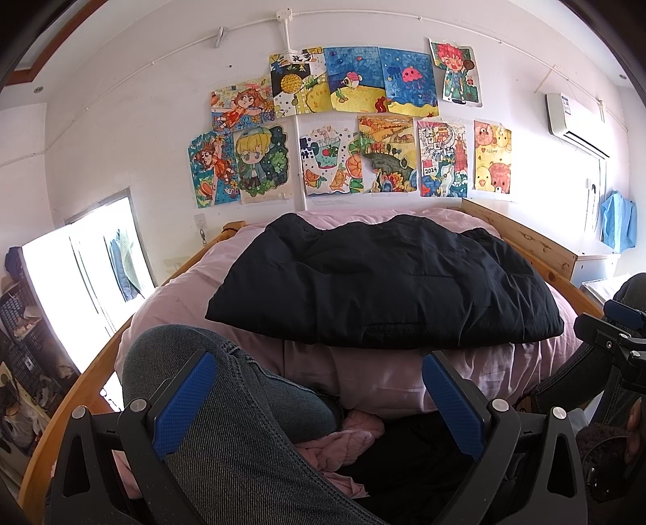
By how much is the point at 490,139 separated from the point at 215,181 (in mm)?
1376

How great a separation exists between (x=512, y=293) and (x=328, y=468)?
37.5 cm

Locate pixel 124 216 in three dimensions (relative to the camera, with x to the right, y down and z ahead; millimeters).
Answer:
(-1165, -387, 1135)

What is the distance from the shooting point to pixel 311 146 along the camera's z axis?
0.99 m

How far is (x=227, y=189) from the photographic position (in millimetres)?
1085

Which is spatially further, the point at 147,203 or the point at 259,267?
the point at 147,203

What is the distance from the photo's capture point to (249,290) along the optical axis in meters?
0.34

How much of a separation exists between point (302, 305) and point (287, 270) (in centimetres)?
6.8

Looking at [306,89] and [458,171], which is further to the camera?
[458,171]

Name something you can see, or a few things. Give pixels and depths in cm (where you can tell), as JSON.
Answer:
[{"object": "pink quilt", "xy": [403, 384], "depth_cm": 31.3}, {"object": "knee", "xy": [161, 349]}, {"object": "black jacket", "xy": [382, 283], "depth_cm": 32.2}]

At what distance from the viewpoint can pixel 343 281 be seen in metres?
0.34

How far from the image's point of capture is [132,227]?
3.835 ft

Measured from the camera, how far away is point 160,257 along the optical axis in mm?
1265

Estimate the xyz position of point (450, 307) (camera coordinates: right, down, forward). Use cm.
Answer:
(17.1, 3.4, 29.6)

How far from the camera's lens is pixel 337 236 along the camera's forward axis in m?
0.43

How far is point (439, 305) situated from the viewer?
0.30 meters

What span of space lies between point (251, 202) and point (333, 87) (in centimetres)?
65.5

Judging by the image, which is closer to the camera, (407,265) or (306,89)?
(407,265)
